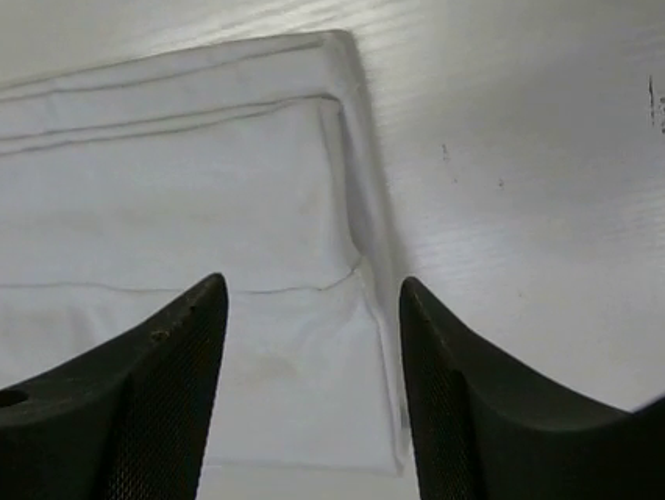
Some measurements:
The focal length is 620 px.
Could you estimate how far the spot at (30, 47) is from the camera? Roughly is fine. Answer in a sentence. Its depth is about 25 centimeters.
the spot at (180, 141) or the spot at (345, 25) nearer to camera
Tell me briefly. the spot at (345, 25)
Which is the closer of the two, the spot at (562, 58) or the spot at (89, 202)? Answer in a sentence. It's the spot at (562, 58).
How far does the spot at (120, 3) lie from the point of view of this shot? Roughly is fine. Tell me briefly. Roughly 23 centimeters from the viewpoint.
